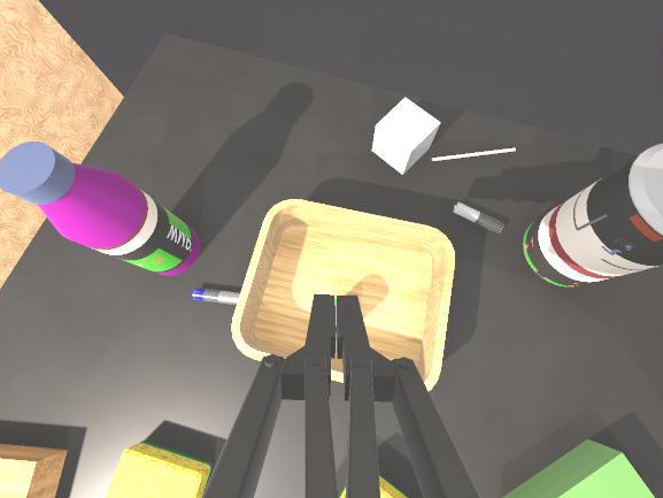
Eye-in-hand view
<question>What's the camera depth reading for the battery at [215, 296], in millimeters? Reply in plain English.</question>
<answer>The distance between the lens and the battery at [215, 296] is 282 millimetres.</answer>
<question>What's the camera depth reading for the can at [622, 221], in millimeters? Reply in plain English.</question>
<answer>The distance between the lens and the can at [622, 221] is 191 millimetres.</answer>
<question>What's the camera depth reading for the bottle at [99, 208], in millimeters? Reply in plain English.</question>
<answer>The distance between the lens and the bottle at [99, 208] is 190 millimetres.</answer>
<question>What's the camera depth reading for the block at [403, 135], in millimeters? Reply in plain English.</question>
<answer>The distance between the lens and the block at [403, 135] is 285 millimetres.</answer>
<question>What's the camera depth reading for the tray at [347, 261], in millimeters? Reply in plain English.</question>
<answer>The distance between the lens and the tray at [347, 261] is 294 millimetres.</answer>
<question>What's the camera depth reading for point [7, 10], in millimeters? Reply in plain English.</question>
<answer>The distance between the lens and point [7, 10] is 396 millimetres.</answer>
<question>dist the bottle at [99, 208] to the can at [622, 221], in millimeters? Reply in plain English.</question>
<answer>The real-world distance between the bottle at [99, 208] and the can at [622, 221] is approximately 306 millimetres.</answer>
